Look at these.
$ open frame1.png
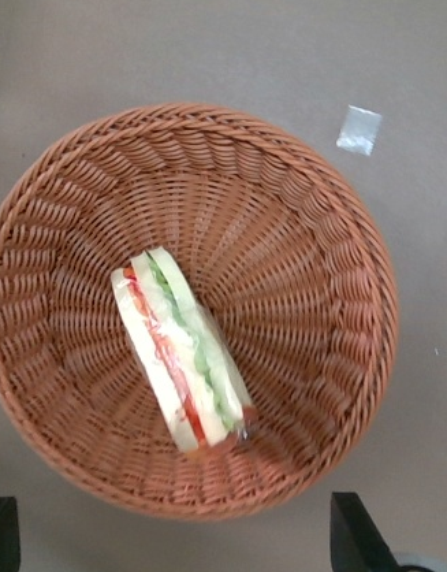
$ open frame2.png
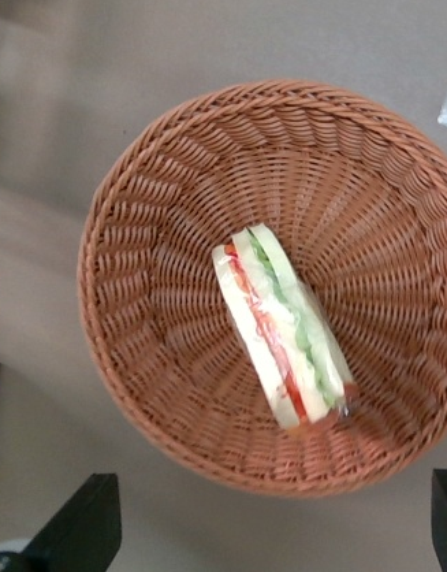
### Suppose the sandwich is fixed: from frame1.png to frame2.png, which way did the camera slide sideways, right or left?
left

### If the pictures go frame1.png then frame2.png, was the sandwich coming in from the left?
yes

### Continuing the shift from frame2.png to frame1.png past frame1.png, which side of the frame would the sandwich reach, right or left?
left

